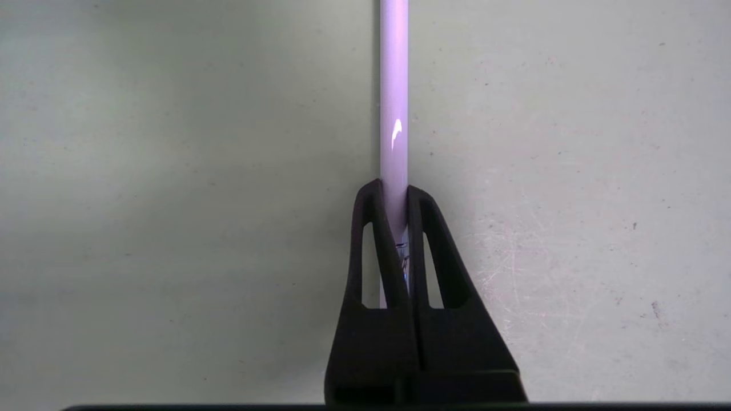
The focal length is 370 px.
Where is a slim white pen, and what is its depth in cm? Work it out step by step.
Position in the image: (394, 85)
Edge pixels: (380, 122), (408, 122)
Size in pixels = 408 - 380 = 28 px
Actual size ≈ 1.0 cm
Distance from the camera = focal length * actual size / size in pixels = 370 * 1.0 / 28 = 13.2 cm
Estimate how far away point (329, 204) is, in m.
0.138
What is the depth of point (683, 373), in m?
0.148
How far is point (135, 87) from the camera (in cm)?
13.3
